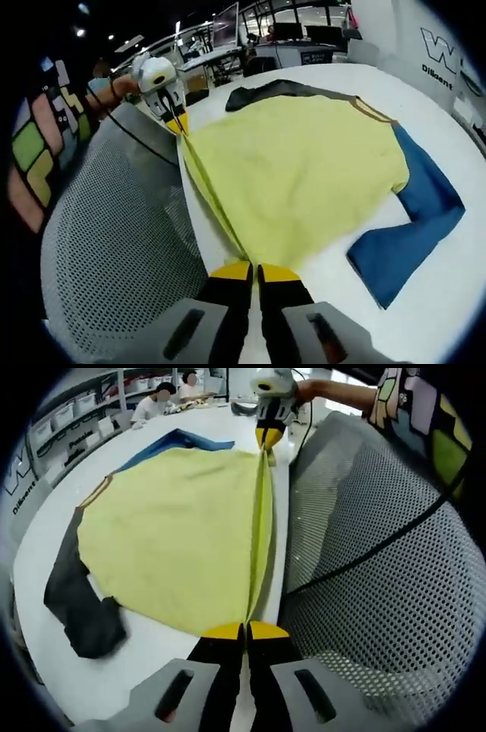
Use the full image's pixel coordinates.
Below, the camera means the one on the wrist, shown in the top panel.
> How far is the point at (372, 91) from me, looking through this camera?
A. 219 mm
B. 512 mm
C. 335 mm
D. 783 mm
C. 335 mm
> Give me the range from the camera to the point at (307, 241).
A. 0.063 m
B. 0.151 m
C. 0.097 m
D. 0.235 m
B. 0.151 m
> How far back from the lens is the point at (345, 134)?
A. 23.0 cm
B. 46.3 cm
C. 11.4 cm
A. 23.0 cm
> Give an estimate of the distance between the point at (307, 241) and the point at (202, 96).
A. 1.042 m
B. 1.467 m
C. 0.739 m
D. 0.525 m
D. 0.525 m
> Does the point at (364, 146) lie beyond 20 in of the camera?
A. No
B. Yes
A. No
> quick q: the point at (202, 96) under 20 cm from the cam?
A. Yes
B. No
B. No
